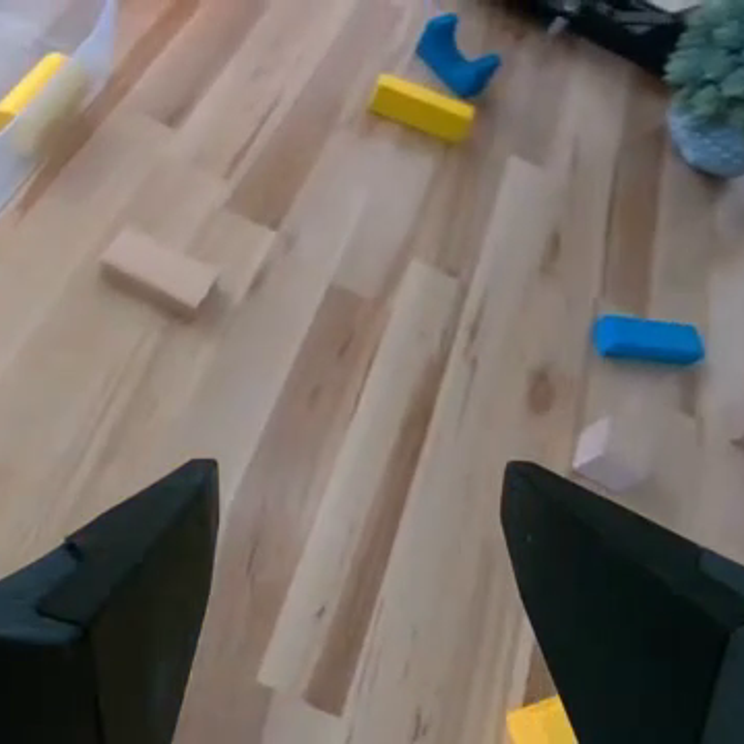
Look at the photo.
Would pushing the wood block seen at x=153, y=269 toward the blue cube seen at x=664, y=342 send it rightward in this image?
Yes

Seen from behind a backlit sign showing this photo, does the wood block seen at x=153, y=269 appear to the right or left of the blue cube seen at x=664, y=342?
Right

